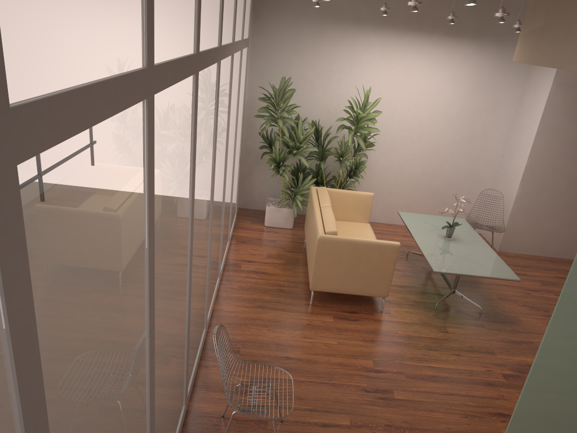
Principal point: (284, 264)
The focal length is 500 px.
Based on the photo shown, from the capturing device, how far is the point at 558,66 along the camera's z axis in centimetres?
327

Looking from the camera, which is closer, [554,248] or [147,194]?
[147,194]

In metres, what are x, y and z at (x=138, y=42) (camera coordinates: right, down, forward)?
(-0.46, -0.70, 1.56)

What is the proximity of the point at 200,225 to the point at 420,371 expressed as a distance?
243cm

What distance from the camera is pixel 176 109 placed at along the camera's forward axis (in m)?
2.26

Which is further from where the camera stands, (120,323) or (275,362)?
(275,362)

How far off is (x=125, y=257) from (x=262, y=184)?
6220 mm

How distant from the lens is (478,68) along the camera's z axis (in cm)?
703

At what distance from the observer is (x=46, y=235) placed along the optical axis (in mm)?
1047

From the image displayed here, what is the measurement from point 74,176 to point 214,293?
399 centimetres

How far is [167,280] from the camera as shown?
2.45 meters

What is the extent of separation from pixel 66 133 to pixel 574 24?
3.32 metres

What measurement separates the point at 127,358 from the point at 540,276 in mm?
6424

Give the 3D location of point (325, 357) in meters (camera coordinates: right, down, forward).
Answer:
(0.37, 0.85, 4.54)

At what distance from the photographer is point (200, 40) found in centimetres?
271

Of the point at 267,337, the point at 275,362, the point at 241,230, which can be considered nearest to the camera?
the point at 275,362

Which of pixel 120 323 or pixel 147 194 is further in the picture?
pixel 147 194

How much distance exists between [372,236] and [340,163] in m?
1.28

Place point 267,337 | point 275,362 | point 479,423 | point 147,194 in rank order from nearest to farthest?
1. point 147,194
2. point 479,423
3. point 275,362
4. point 267,337

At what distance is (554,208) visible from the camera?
7174mm

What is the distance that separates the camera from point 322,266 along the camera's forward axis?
5208 mm

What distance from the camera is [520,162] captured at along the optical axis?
7043mm

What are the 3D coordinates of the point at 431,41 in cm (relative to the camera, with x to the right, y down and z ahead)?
(203, -309, 688)
